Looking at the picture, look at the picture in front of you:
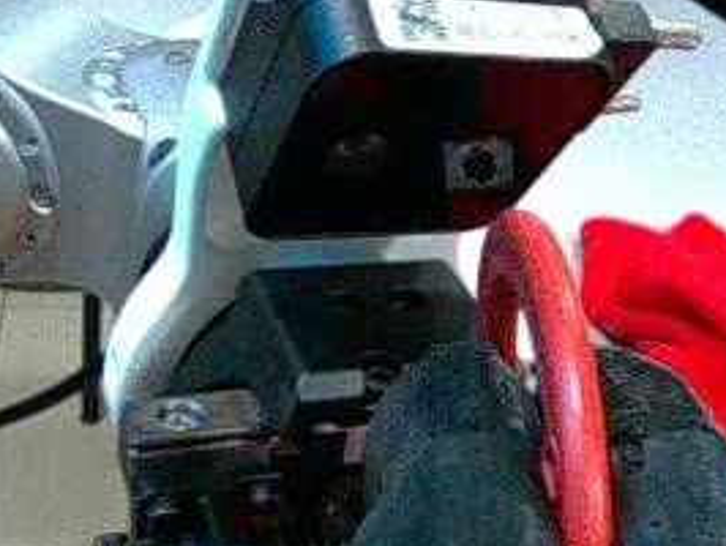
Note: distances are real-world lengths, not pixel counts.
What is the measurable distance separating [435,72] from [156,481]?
0.070m

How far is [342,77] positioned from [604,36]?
38 mm

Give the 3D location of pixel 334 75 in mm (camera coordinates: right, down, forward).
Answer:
(-3, -23, 128)

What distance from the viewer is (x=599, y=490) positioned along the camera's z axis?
0.225 ft

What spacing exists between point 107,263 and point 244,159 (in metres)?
0.095

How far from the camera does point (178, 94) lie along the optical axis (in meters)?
0.231

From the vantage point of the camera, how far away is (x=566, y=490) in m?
0.069

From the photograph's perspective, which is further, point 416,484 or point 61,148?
point 61,148

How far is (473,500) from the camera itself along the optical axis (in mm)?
67

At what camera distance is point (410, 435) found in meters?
0.078

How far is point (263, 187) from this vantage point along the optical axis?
14.9 cm

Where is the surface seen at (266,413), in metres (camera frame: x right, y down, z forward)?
(-0.014, 0.020, 0.160)

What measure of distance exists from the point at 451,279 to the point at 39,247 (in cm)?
10.2

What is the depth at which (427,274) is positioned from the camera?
0.606 feet

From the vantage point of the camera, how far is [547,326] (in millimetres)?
77

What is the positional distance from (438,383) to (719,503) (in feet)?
0.081

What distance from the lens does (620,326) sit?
0.531 meters

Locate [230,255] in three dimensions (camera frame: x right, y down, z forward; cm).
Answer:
(-2.0, -0.3, 17.2)

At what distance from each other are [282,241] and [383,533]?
0.348 feet
